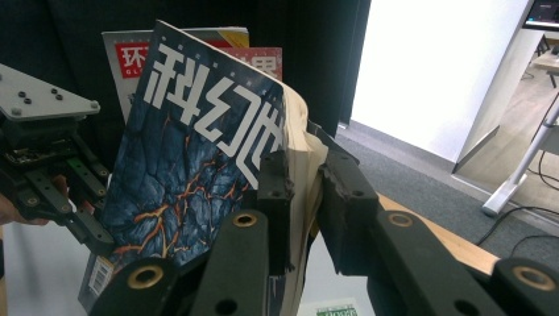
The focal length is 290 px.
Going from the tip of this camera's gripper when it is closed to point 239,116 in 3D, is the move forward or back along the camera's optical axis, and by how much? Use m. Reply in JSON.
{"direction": "forward", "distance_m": 0.044}

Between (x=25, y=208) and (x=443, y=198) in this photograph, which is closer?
(x=25, y=208)

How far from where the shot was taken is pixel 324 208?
91mm

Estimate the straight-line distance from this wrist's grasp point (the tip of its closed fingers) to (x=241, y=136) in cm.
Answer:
5.6

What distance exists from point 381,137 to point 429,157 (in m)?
0.34

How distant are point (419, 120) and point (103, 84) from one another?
167.1 centimetres

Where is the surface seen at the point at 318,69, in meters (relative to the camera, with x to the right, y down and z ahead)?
(0.222, -0.497, 1.609)

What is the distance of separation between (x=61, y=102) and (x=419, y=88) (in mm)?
1781

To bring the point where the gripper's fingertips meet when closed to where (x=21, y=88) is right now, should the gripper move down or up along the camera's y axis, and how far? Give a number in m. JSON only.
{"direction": "up", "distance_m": 0.059}

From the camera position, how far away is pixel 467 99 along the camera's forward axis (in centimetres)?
150.6

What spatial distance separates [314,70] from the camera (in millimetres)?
1628

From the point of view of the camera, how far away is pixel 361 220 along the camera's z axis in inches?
2.93

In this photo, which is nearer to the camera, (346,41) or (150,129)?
(150,129)

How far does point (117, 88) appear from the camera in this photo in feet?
1.39

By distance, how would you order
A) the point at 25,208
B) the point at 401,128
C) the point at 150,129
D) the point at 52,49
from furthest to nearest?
the point at 401,128, the point at 52,49, the point at 25,208, the point at 150,129

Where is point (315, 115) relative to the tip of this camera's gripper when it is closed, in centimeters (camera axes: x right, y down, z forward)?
(21.9, -26.8, 166.7)

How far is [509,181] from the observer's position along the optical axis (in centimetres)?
157.7

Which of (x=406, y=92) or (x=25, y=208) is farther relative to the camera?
(x=406, y=92)

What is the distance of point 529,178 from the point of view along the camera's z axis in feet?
5.57

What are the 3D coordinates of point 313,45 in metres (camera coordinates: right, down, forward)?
(0.185, -0.607, 1.548)

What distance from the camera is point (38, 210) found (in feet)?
0.74

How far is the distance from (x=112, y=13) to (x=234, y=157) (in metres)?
1.18

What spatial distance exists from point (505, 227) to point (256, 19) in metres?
1.60

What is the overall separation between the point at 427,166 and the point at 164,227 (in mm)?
1845

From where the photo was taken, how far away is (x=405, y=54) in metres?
1.64

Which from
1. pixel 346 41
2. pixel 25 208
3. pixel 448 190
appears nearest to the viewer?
pixel 25 208

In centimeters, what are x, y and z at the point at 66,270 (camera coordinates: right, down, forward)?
(-28.9, 15.4, 38.7)
